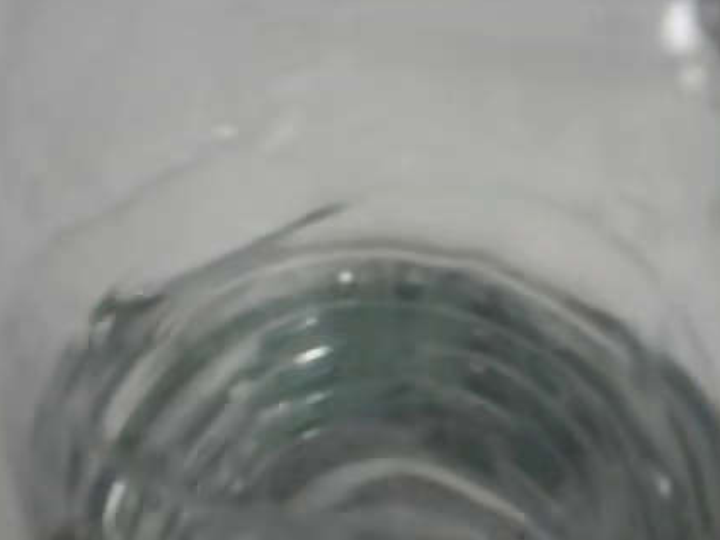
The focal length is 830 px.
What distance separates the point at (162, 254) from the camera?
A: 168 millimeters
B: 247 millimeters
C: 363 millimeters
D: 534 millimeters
B
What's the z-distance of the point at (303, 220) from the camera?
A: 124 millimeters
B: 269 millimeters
B
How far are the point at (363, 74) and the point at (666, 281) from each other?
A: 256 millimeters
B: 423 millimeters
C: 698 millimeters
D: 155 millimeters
D
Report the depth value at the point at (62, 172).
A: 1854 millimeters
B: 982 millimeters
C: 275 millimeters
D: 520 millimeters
C
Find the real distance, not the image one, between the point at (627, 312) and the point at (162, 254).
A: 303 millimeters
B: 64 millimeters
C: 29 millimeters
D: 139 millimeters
D
